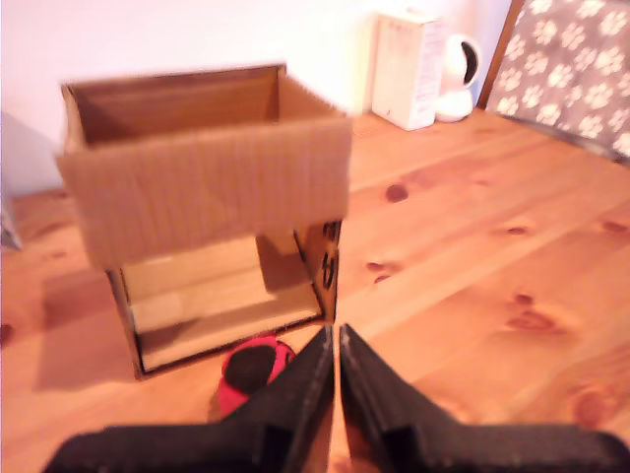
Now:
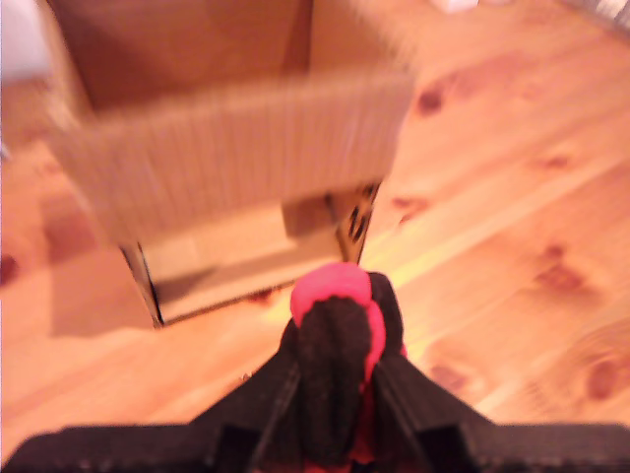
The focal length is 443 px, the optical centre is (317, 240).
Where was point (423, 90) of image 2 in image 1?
[390, 184]
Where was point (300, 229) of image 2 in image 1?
[279, 283]
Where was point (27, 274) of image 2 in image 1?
[21, 338]
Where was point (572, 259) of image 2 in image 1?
[541, 305]
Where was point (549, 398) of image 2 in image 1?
hidden
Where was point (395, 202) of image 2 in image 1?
[368, 266]
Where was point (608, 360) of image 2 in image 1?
[592, 390]
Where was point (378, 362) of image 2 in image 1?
on the gripper
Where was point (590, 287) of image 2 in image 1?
[562, 327]
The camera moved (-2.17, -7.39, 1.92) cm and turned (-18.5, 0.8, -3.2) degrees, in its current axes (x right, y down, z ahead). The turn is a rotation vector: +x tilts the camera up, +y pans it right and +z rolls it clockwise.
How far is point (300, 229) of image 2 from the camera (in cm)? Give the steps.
In image 1: (279, 283)
Lens distortion: small
Corrected for the turn = (279, 283) rotated by (18.5, -0.8, 3.2) degrees = (273, 136)
Parallax in y = 136 - 229 = -93 px
Pixels from centre = 136 - 240 = -104 px
Depth = (focal length × move down - pixels from centre × move ahead) / parallax = (443 × (-7.39) - (-104) × 1.92) / (-93) = (-3273.77 - (-199.68)) / (-93) = -3074.09 / (-93) = 33.1 cm
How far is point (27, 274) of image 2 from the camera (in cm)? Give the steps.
In image 1: (21, 338)
Lens distortion: small
Corrected for the turn = (21, 338) rotated by (18.5, -0.8, 3.2) degrees = (15, 177)
Parallax in y = 177 - 274 = -97 px
Pixels from centre = 177 - 240 = -63 px
Depth = (focal length × move down - pixels from centre × move ahead) / parallax = (443 × (-7.39) - (-63) × 1.92) / (-97) = (-3273.77 - (-120.96)) / (-97) = -3152.81 / (-97) = 32.5 cm
